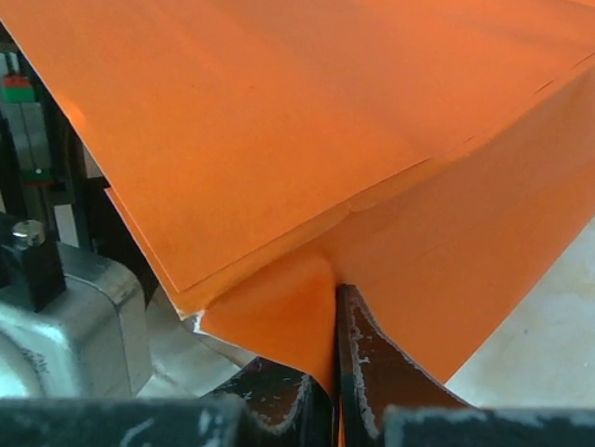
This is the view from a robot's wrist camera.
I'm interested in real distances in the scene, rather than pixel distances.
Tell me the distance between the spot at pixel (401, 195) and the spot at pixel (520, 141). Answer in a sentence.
Measured in 3D, the distance from the spot at pixel (401, 195) to the spot at pixel (520, 141) is 2 inches.
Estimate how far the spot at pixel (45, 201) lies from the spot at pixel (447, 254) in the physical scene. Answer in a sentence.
distance from the spot at pixel (447, 254) to the spot at pixel (45, 201) is roughly 5 inches
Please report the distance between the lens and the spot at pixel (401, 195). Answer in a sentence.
The depth of the spot at pixel (401, 195) is 5 inches.
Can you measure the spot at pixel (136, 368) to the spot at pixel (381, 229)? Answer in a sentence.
The spot at pixel (136, 368) and the spot at pixel (381, 229) sit about 3 inches from each other.
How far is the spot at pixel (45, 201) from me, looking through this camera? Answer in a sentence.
From where the picture was taken, the spot at pixel (45, 201) is about 6 inches away.
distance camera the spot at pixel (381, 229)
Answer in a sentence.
The depth of the spot at pixel (381, 229) is 5 inches.
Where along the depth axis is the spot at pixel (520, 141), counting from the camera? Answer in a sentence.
From the look of it, the spot at pixel (520, 141) is 6 inches from the camera.
